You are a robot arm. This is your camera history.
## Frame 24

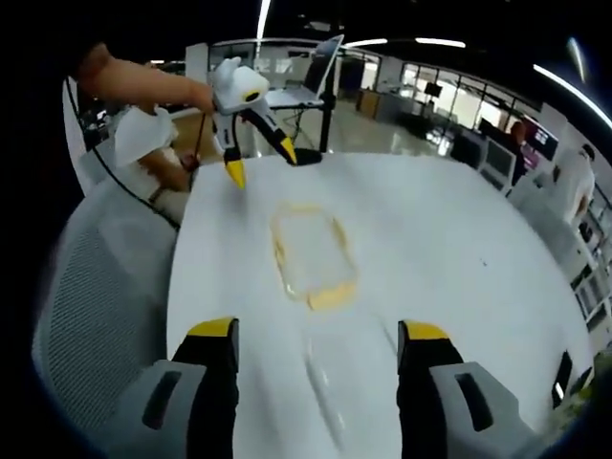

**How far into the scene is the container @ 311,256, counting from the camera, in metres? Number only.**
0.307

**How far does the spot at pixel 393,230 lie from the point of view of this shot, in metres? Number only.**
0.366

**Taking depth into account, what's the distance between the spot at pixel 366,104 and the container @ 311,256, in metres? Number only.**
5.250

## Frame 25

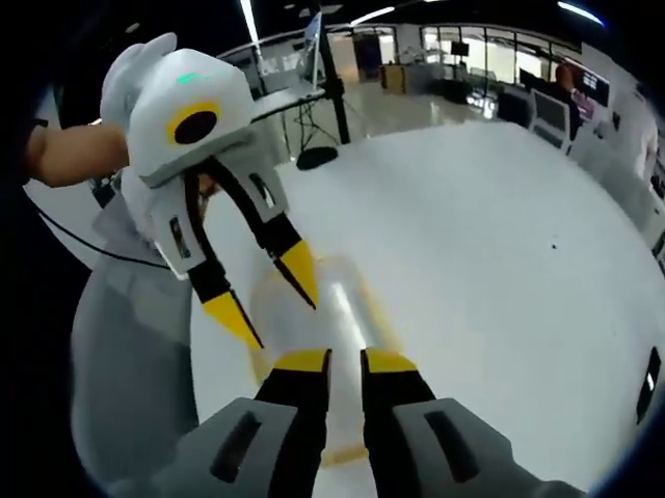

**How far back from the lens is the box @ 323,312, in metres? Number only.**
0.252

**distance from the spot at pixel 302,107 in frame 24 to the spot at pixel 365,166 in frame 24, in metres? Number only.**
0.265

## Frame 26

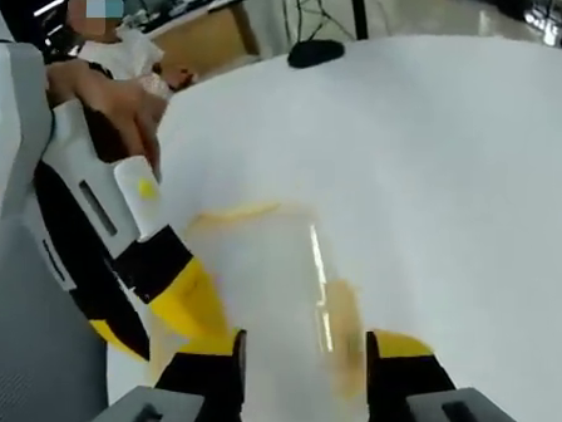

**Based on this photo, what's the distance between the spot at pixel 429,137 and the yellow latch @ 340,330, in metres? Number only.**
0.216

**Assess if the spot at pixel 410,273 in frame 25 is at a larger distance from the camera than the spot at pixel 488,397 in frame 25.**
yes

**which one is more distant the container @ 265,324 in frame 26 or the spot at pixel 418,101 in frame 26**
spot at pixel 418,101 in frame 26

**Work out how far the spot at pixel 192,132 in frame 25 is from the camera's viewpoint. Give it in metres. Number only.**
0.073

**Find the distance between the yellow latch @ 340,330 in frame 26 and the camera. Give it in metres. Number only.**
0.176

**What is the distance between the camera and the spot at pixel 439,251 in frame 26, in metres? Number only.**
0.183

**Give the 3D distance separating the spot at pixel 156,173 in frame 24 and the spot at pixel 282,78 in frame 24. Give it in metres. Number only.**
5.481

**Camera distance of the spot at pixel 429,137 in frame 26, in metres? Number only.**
0.247

